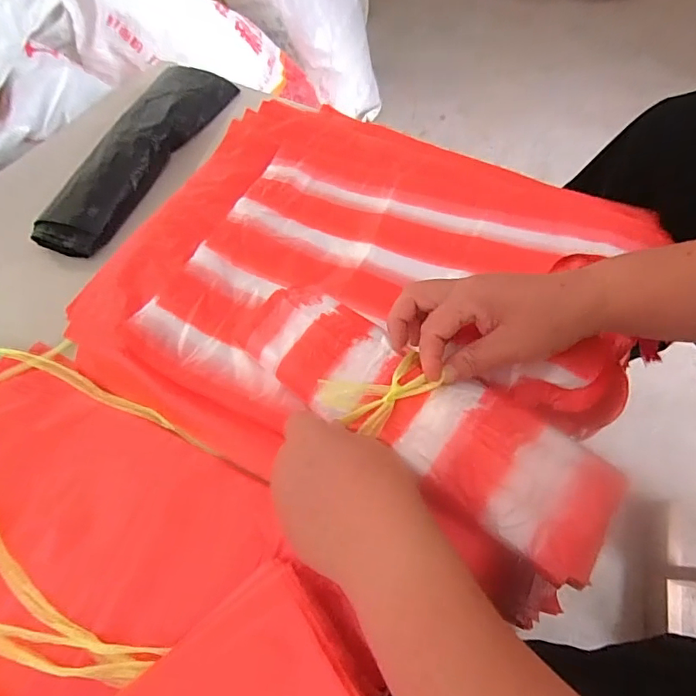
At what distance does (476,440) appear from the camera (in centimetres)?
32.2

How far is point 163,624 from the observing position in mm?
328

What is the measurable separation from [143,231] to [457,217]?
331 millimetres

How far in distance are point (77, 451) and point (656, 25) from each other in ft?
6.228

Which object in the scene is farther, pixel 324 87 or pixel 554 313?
pixel 324 87

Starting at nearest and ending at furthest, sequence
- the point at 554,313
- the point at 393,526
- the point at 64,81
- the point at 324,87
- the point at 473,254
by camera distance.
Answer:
the point at 393,526
the point at 554,313
the point at 473,254
the point at 64,81
the point at 324,87

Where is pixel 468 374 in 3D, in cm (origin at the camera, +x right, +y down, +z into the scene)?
(8.9, 2.0, 34.8)

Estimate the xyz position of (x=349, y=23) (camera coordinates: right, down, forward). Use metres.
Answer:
(0.003, -0.839, 1.210)

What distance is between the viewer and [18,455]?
405mm

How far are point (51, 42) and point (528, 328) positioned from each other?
108.0 centimetres

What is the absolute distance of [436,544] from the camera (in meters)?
0.241

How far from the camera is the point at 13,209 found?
0.705 m

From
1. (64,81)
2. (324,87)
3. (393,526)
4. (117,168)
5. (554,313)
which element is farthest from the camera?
(324,87)

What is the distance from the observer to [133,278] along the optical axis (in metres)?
0.467

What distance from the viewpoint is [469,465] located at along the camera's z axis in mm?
316

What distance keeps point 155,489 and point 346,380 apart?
184 mm

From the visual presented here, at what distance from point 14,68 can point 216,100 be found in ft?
1.082

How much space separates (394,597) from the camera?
0.731 feet

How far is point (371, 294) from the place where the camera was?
0.447m

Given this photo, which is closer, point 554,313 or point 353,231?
point 554,313

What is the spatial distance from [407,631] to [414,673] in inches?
0.74

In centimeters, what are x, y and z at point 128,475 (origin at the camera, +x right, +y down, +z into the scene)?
(-18.6, 10.8, 39.6)

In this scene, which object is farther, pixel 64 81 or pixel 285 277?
pixel 64 81
